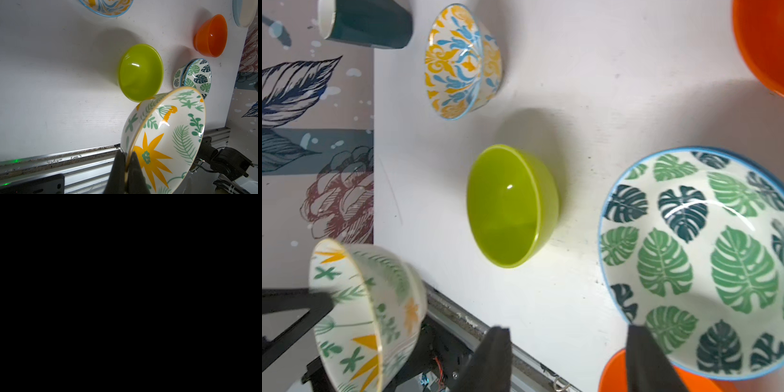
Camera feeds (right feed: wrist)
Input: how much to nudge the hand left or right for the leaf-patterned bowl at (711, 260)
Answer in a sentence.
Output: Measured left/right from the fingertips, the leaf-patterned bowl at (711, 260) sits 9.8cm to the right.
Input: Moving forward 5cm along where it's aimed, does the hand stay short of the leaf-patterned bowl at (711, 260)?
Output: yes
